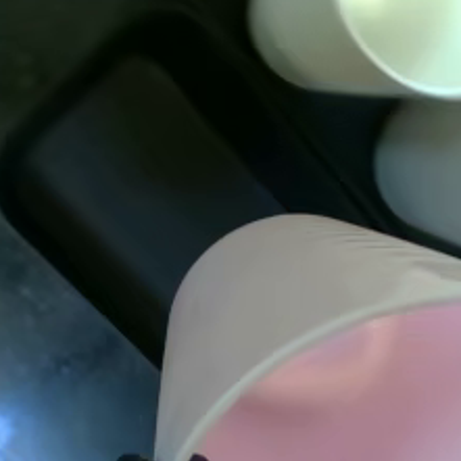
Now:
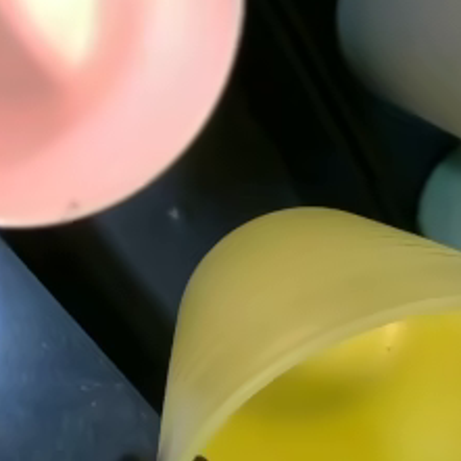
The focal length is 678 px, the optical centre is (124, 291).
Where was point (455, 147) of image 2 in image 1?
out of view
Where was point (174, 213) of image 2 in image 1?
hidden
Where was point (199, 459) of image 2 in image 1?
on the gripper
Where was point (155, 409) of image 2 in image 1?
out of view
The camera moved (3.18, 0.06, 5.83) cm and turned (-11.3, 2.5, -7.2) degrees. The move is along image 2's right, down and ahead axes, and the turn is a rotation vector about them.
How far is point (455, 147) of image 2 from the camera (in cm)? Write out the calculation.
Match in image 1: out of view, so can't triangulate
Estimated depth ~ 22.9 cm
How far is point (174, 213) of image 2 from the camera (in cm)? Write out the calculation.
Match in image 1: hidden, so can't triangulate
Estimated depth ~ 22.1 cm
